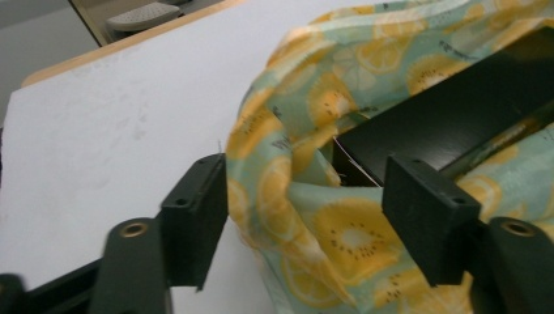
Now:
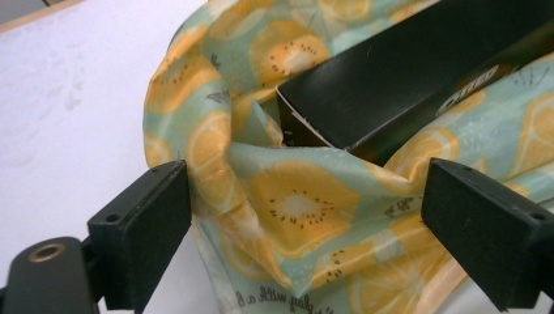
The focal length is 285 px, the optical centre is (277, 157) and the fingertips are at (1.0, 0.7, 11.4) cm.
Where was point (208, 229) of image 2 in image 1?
[270, 260]
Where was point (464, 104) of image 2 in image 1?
[500, 156]
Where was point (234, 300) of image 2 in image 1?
out of view
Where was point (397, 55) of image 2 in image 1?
[437, 114]
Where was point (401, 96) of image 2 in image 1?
[443, 150]
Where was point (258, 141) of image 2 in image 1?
[318, 182]
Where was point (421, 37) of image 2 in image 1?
[456, 99]
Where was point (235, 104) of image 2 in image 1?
[296, 149]
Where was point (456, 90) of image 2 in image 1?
[490, 146]
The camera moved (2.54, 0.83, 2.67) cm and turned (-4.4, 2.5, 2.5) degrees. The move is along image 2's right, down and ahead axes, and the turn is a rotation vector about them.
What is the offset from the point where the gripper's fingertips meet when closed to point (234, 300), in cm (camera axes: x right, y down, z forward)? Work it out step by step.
Match in image 1: out of view, so can't triangulate
Depth by eye ≈ 10.1 cm
Right of the camera = (x - centre x) * depth / focal length = (234 - 277) * 10.1 / 285 = -1.5 cm
Down from the camera = (y - centre y) * depth / focal length = (300 - 157) * 10.1 / 285 = 5.1 cm
Offset = (right, down, depth) - fingertips = (-1.5, 5.1, 10.1) - (1.0, 0.7, 11.4) = (-2.5, 4.4, -1.3) cm
Would closing now pinch that exact spot? no
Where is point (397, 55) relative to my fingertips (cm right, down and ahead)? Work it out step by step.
Match in image 1: (437, 114)
Lens distortion: small
Corrected for the turn = (437, 114) rotated by (4.4, -2.5, -2.5) degrees = (421, 86)
Disparity in y = 86 - 55 = 31 px
Pixels from centre = 86 - 157 = -71 px
Depth = (focal length * move down - pixels from centre * move ahead) / disparity = (285 * 0.83 - (-71) * 2.67) / 31 = (236.55 - (-189.57)) / 31 = 426.12 / 31 = 13.7 cm
Right of the camera = (x - centre x) * depth / focal length = (397 - 277) * 13.7 / 285 = 5.8 cm
Down from the camera = (y - centre y) * depth / focal length = (55 - 157) * 13.7 / 285 = -4.9 cm
Offset = (right, down, depth) - fingertips = (5.8, -4.9, 13.7) - (1.0, 0.7, 11.4) = (4.8, -5.6, 2.3) cm
Would closing now pinch that exact spot? no
